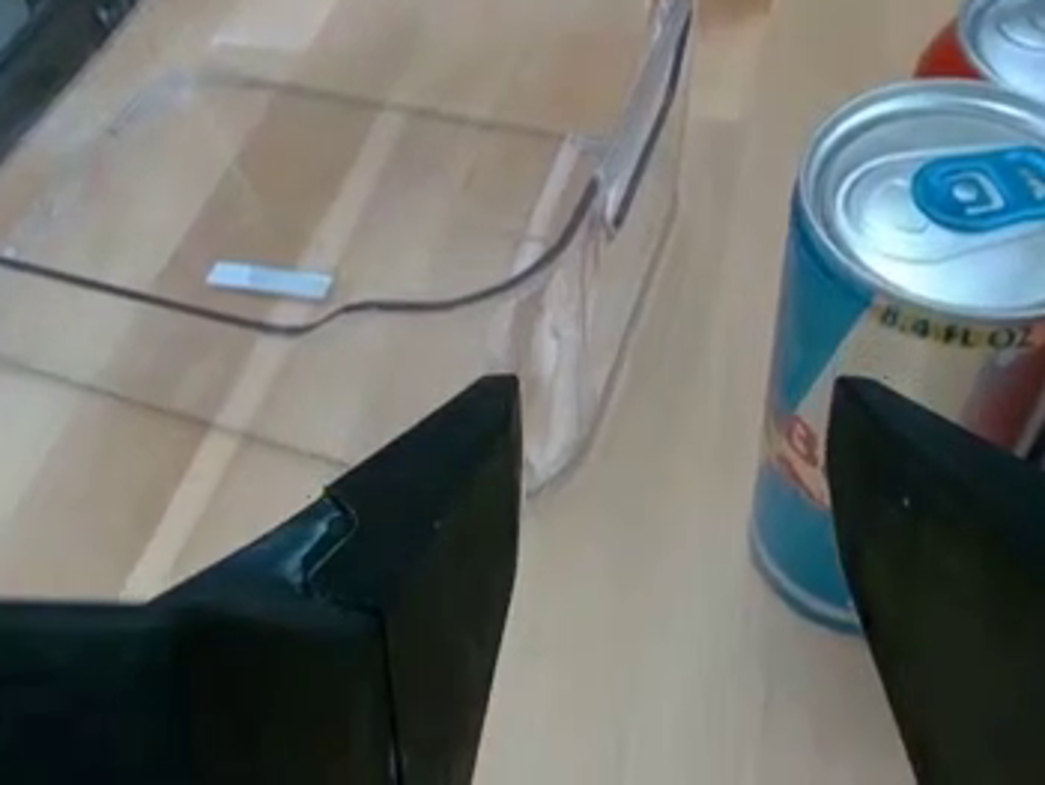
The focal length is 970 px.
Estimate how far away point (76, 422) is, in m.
0.297
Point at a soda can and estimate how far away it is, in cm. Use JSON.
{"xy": [962, 213], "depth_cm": 14.7}
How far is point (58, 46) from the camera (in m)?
0.393
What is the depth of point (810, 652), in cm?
23.5
